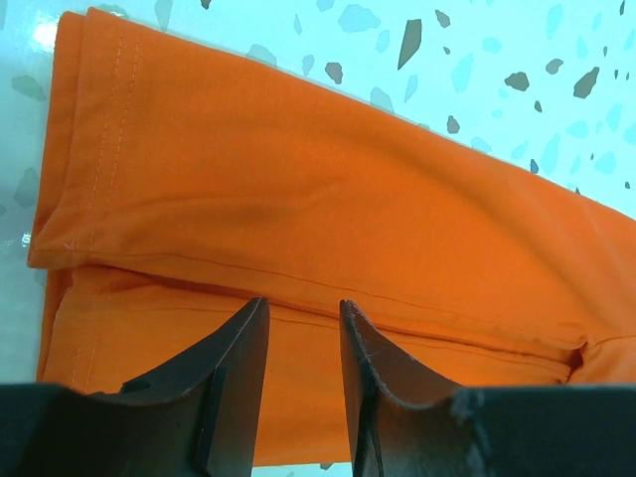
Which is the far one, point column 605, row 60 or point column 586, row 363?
Point column 586, row 363.
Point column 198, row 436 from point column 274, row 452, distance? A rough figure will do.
202mm.
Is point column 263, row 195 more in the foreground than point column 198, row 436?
No.
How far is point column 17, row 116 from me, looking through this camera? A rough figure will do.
153mm.
